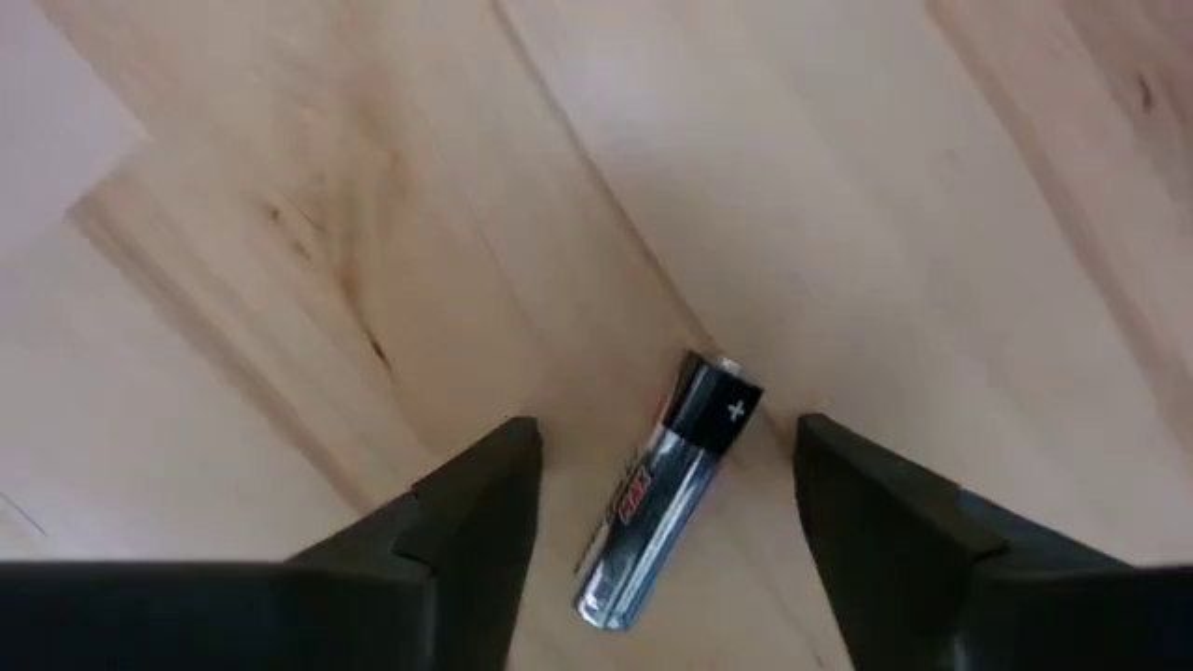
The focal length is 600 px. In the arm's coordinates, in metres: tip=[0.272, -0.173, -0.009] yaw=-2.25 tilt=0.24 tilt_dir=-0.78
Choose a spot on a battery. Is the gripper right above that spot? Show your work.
Battery: at (711, 407)
Going straight down, the gripper lands at: (663, 440)
Gap right in the picture ≈ 0.006 m
Gap up in the picture ≈ 0.009 m
Picture right, in the arm's axes = (cos(yaw), sin(yaw)) = (cos(-2.25), sin(-2.25)) = (-0.628, -0.778)
Picture up, in the arm's axes = (-sin(yaw), cos(yaw)) = (0.778, -0.628)
Move = gap right × picture right + gap up × picture up = 0.006 × (-0.628, -0.778) + 0.009 × (0.778, -0.628) = (0.003, -0.010) m
New position = tip + move = (0.272, -0.173) + (0.003, -0.010) = (0.275, -0.183) m
Distance to move = √(0.003² + (-0.010)²) = 0.010 m
Lined up (within 0.02 m)? 0.010 < 0.02, so yes
